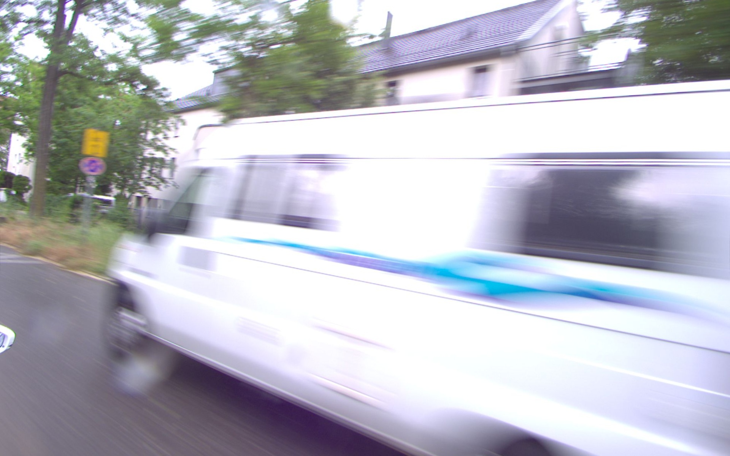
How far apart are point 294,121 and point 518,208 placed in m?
2.17

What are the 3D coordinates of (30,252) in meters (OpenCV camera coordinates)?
(-8.33, 0.35, 9.29)

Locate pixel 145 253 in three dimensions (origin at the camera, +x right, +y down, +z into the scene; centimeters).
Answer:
(-211, 14, 357)

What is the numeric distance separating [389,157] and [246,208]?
1291mm

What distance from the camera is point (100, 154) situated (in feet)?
30.3

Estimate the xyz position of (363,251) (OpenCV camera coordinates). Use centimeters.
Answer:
(-2, 8, 235)

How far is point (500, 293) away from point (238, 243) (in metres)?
1.95

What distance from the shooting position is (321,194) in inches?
105

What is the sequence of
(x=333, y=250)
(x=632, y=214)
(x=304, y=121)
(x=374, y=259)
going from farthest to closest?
(x=632, y=214) → (x=304, y=121) → (x=333, y=250) → (x=374, y=259)

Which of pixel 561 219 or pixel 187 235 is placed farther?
pixel 187 235

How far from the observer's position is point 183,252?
128 inches

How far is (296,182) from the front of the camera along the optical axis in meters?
2.82

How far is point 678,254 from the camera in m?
2.97

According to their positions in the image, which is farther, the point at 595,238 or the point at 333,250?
the point at 595,238

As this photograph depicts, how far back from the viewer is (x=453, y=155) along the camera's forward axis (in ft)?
7.26

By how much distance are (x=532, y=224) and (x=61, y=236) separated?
1222cm

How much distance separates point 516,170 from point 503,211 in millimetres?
230

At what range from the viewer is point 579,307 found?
173cm

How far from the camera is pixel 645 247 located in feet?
10.3

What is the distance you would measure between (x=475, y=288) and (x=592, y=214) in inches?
80.8

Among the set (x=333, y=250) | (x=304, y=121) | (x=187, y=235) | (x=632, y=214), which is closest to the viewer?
(x=333, y=250)

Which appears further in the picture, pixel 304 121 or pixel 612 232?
pixel 612 232

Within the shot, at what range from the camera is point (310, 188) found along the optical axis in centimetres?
274
